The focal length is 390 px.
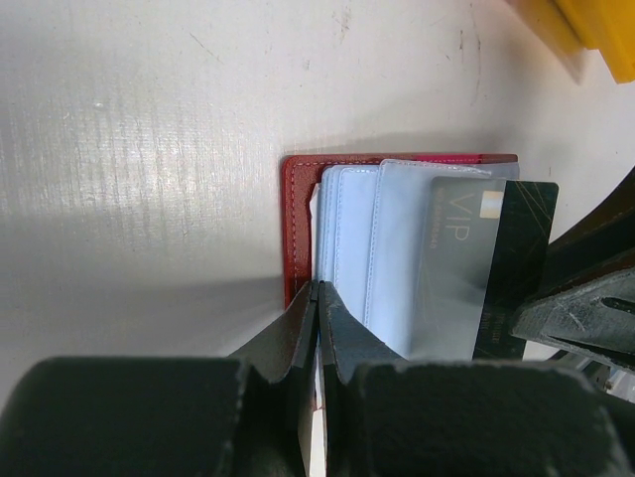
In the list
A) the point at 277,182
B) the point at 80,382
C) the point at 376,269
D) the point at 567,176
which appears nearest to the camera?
the point at 80,382

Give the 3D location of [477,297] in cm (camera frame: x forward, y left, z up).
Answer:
(15.6, -6.3, -2.1)

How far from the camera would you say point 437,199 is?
0.159m

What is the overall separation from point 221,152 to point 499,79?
0.519 feet

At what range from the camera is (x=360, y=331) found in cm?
9.5

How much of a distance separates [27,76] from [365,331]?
97 mm

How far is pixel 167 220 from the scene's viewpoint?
111 millimetres

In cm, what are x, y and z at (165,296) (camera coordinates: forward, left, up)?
(11.4, 4.6, -1.5)

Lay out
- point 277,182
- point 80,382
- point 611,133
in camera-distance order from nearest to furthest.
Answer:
point 80,382, point 277,182, point 611,133

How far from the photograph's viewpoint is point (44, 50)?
0.087 metres

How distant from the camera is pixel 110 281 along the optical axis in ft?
0.343

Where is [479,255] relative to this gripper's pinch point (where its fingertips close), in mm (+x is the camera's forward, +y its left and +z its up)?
(3, -64, 13)

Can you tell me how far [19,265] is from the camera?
92 millimetres

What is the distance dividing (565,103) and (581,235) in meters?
0.131

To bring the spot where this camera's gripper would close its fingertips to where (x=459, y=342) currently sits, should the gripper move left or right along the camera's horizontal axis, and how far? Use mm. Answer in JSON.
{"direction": "right", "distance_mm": 60}

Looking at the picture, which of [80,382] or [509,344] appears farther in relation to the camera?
[509,344]

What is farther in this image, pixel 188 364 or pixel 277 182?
pixel 277 182

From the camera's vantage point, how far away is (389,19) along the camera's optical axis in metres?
0.148

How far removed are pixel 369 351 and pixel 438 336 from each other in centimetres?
9.4

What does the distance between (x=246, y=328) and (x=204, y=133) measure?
0.065m

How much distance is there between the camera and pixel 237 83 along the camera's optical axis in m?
0.116

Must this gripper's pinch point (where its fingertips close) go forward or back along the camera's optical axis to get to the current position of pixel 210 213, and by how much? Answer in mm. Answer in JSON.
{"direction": "back", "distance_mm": 31}

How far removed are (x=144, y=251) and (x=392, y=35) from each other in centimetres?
12.1

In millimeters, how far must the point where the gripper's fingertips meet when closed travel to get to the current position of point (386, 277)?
30

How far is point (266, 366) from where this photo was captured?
0.235 ft

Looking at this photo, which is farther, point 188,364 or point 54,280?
point 54,280

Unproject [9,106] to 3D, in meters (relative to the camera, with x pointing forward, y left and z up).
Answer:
(0.085, 0.069, 0.031)
